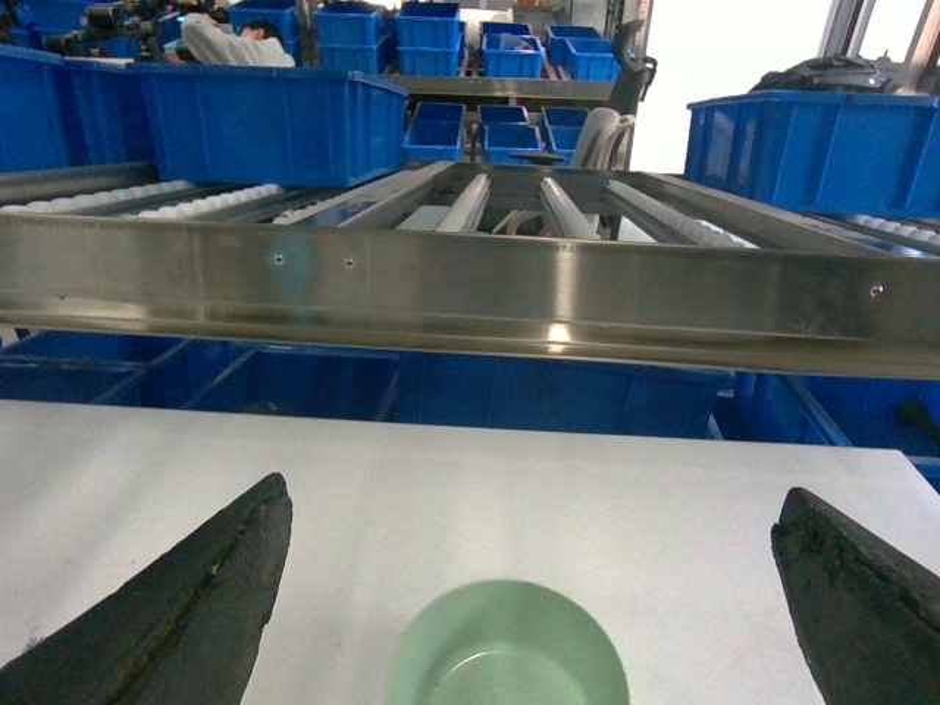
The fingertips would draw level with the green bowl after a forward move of 145 mm.
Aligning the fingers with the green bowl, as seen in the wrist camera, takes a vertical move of 261 mm down.
